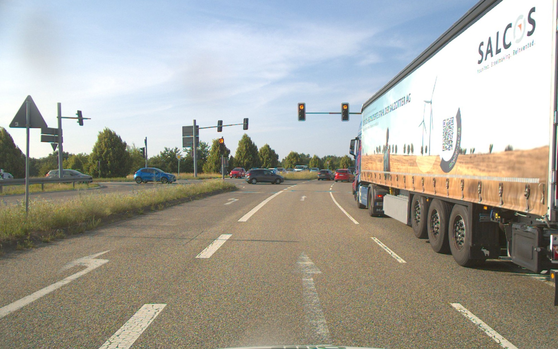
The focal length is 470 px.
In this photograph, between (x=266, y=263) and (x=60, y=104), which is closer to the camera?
(x=266, y=263)

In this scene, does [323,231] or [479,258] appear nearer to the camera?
[479,258]

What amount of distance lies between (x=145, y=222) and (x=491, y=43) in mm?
10198

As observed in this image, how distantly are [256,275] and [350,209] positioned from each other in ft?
40.3

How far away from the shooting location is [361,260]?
8.15m

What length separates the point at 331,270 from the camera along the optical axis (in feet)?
23.8

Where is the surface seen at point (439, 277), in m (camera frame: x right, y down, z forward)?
(2.29, 1.48, 6.90)

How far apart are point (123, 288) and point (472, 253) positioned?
205 inches

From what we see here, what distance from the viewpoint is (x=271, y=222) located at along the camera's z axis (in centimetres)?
1390

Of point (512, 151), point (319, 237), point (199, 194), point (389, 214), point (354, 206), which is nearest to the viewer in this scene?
point (512, 151)

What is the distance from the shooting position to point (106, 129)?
2851 inches

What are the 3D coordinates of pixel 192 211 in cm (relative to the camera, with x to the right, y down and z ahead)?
(-330, 138, 1704)

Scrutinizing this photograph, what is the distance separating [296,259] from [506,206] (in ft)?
11.4

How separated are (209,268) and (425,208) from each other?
506cm

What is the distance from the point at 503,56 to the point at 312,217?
32.5 ft

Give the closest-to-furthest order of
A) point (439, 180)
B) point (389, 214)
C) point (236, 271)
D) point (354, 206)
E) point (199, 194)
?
point (236, 271) < point (439, 180) < point (389, 214) < point (354, 206) < point (199, 194)

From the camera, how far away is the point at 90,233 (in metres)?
11.0

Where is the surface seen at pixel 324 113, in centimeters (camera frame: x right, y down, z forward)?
(348, -471, 3982)

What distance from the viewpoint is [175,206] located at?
1896 centimetres

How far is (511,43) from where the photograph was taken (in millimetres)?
6121

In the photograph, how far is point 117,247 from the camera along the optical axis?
910 centimetres

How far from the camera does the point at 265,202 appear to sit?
2225 centimetres
